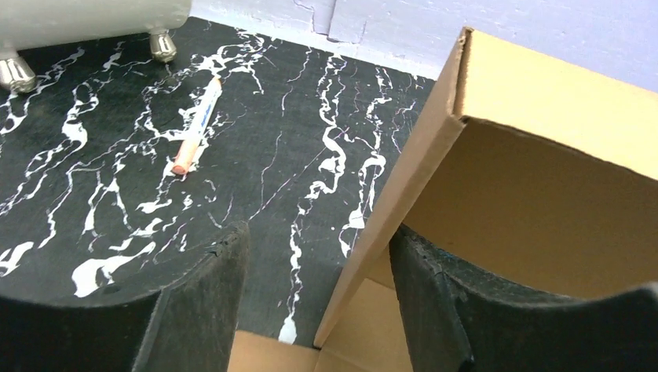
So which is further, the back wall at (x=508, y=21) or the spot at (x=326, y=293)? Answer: back wall at (x=508, y=21)
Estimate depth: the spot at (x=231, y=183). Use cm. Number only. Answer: 27.6
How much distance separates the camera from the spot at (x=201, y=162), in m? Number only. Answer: 0.284
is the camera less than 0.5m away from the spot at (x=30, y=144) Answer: yes
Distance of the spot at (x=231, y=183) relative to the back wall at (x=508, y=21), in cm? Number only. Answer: 38.3
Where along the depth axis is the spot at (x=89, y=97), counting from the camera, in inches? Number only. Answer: 11.9
